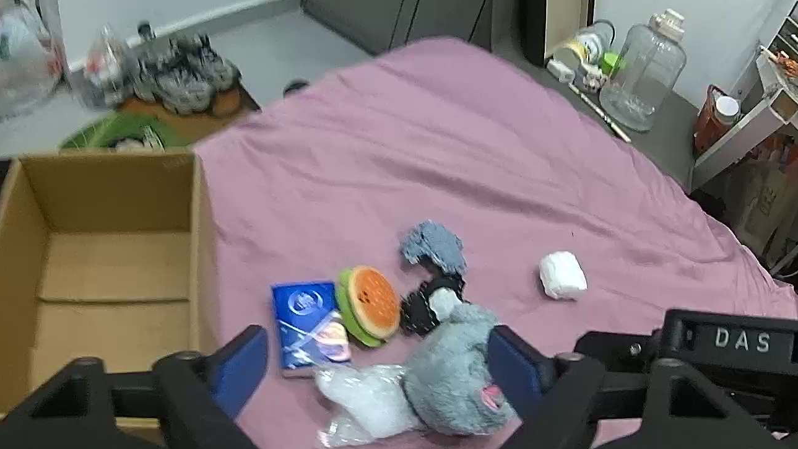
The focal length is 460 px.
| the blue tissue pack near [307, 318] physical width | 4.8 cm |
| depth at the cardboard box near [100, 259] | 33.0 cm |
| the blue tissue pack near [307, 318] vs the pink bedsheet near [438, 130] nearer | The blue tissue pack |
